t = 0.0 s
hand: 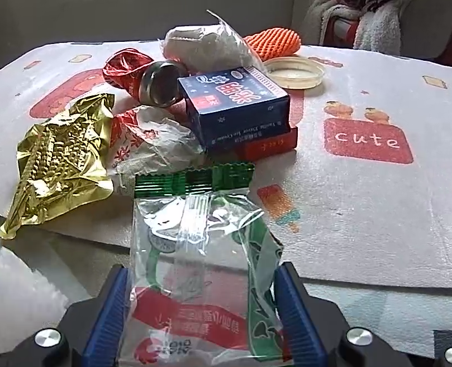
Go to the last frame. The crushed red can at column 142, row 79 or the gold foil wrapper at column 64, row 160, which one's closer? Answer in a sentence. Of the gold foil wrapper at column 64, row 160 and the crushed red can at column 142, row 79, nearest the camera position is the gold foil wrapper.
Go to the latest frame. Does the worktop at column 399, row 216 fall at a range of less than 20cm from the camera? No
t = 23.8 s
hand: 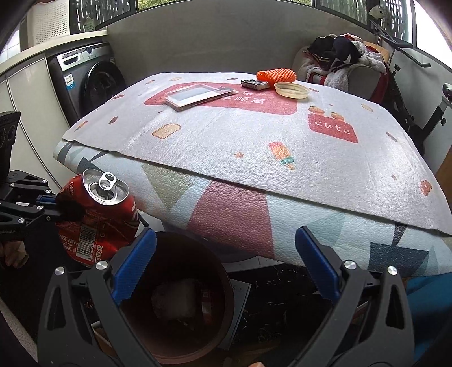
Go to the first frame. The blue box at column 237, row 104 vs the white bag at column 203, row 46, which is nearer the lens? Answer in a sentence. Of the blue box at column 237, row 104 and the white bag at column 203, row 46, the lower depth value goes to the blue box.
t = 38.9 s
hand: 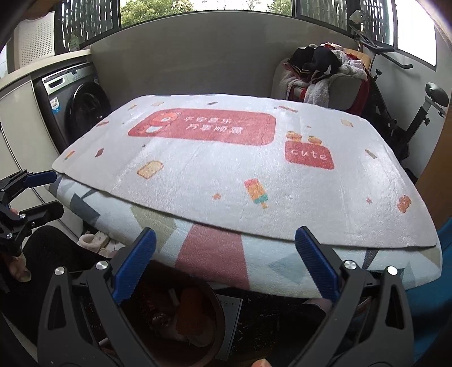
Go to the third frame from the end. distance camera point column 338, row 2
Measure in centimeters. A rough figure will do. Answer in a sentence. From the lens, point column 338, row 2 is about 105cm away.
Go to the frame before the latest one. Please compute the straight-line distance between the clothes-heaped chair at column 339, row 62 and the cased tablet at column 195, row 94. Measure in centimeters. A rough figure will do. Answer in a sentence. Taking depth into account, the clothes-heaped chair at column 339, row 62 and the cased tablet at column 195, row 94 are 86cm apart.
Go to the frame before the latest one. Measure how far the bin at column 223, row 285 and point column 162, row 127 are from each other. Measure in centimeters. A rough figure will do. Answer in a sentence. From the bin at column 223, row 285 to point column 162, row 127 it is 28cm.
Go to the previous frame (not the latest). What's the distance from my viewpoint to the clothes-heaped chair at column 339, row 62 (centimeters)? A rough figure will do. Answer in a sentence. Seen from the camera, the clothes-heaped chair at column 339, row 62 lies at a depth of 63cm.
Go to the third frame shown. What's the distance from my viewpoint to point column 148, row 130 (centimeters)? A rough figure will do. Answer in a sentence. The camera sees point column 148, row 130 at a depth of 40cm.
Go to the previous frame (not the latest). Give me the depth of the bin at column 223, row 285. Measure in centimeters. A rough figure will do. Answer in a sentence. The bin at column 223, row 285 appears at a camera distance of 25cm.
